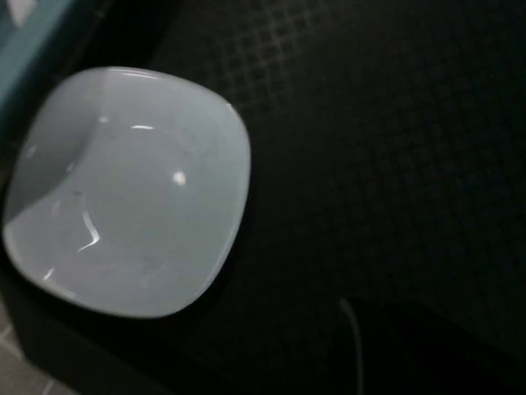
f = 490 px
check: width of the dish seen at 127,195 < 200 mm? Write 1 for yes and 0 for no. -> 1
